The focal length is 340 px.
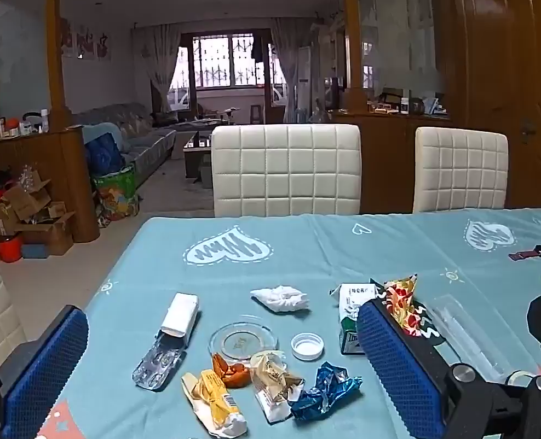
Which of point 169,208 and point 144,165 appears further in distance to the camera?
point 144,165

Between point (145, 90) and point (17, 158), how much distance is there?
3.211m

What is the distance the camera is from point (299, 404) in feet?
0.973

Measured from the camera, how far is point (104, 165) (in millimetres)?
2587

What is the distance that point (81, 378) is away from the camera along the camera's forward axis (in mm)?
324

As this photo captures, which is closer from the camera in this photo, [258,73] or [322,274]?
[322,274]

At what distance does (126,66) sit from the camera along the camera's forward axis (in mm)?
4636

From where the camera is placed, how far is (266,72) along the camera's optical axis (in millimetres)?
4803

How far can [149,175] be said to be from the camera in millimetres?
3738

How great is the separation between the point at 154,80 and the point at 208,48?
1025 mm

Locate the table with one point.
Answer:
[386,232]

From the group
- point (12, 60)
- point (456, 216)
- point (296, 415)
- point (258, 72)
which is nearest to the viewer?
point (296, 415)

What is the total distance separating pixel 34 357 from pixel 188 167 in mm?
3584

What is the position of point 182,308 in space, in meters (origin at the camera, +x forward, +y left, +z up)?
(0.431, 0.116, -0.120)

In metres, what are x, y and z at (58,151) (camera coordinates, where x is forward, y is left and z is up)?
(1.974, 1.458, 0.473)

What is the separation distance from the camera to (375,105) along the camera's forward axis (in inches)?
86.91

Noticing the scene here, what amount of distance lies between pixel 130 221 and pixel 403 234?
2.407 metres

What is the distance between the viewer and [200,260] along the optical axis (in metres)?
0.601
